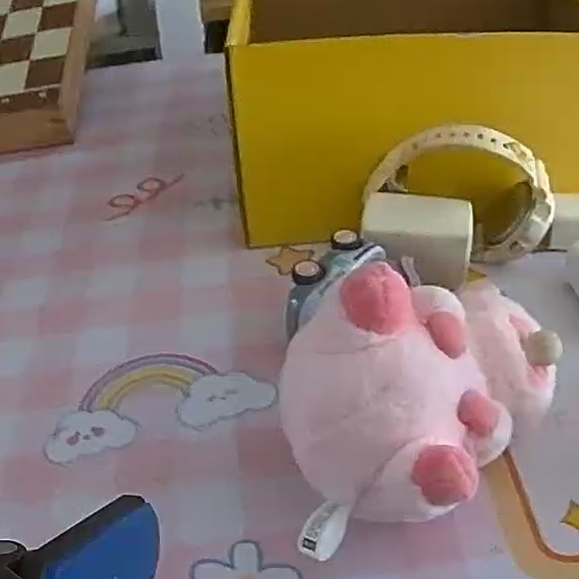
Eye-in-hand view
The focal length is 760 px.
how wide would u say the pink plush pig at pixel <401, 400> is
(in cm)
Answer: 7.9 cm
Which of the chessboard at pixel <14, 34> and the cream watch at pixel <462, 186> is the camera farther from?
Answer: the chessboard
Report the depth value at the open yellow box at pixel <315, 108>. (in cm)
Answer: 36.4 cm
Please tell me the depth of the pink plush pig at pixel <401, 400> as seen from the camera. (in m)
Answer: 0.240 m
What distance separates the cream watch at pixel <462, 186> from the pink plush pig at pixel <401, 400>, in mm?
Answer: 180 mm
